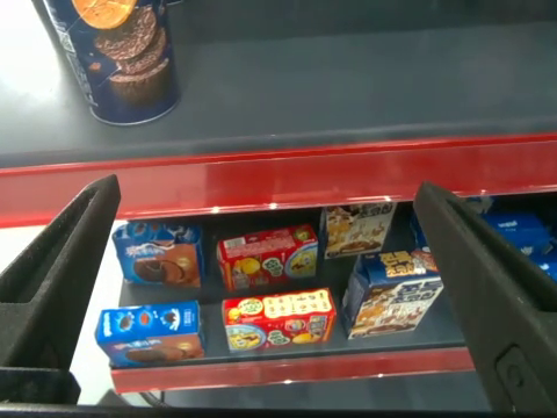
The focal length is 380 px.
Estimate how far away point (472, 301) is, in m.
0.095
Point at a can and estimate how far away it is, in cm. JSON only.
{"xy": [111, 30], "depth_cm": 20.5}
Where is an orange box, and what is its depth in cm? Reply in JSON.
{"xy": [281, 319], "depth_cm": 49.7}
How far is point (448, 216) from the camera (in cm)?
10.6
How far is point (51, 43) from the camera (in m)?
0.333
